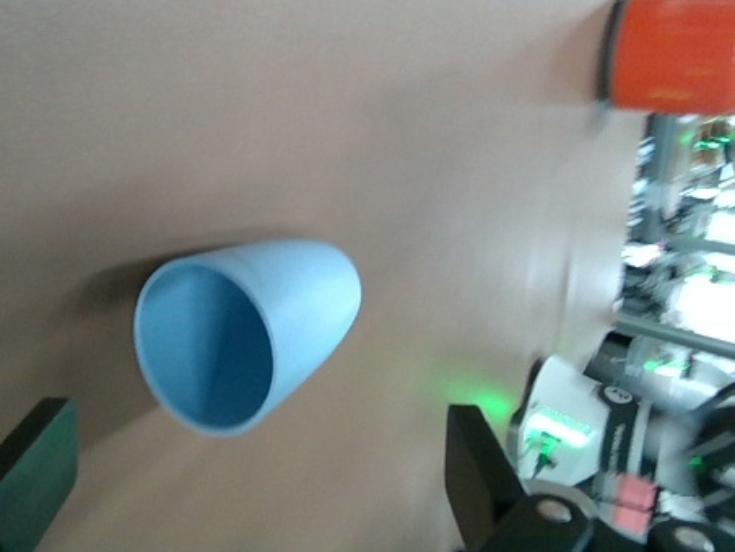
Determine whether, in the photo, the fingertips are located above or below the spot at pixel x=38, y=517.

above

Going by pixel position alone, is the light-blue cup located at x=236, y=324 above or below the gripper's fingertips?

above

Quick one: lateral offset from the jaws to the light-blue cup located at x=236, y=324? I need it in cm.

2.4 to the left

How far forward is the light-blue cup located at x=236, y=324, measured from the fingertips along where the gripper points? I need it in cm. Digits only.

16.9

